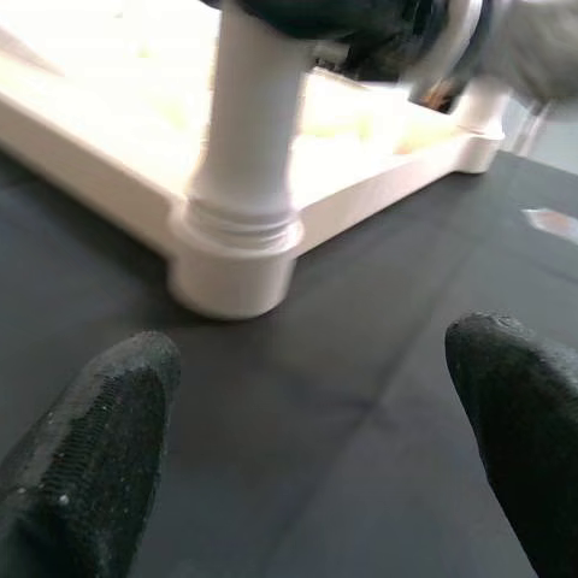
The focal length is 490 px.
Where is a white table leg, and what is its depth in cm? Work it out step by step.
Position in the image: (235, 228)
Edge pixels: (214, 316), (282, 35)
Size in the image = √((282 - 214)² + (316 - 35)²) = 289 px
True size ≈ 11.4 cm
Depth = focal length · true size / size in the image = 490 · 11.4 / 289 = 19.3 cm
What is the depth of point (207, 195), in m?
0.193
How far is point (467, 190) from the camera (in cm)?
45.0
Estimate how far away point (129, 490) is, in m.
0.073
